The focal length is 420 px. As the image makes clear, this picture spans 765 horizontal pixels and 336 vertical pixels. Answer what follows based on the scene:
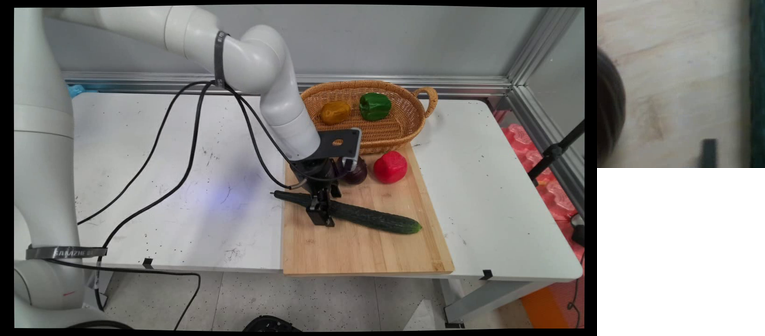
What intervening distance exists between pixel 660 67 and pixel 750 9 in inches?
2.23

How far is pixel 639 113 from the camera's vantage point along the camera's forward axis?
0.217m

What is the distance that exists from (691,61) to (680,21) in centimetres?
2.2

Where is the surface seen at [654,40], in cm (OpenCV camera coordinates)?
(-1.4, -2.3, 22.1)

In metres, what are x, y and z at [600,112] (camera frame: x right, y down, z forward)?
(-0.031, 0.011, 0.168)

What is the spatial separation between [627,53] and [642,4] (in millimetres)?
27

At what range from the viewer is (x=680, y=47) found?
219 millimetres

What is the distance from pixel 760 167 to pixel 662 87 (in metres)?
0.068

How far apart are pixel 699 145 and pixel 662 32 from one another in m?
0.062

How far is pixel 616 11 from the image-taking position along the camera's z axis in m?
0.224

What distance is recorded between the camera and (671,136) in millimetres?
214

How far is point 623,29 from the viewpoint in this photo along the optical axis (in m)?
0.223

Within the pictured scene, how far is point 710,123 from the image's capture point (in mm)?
213

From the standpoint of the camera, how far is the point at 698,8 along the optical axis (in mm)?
220

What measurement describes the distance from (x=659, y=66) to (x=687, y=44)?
0.019 metres

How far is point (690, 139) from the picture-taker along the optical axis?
21.3cm

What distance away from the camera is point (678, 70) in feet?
0.714

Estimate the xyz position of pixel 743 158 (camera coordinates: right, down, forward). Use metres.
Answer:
(0.031, 0.038, 0.209)
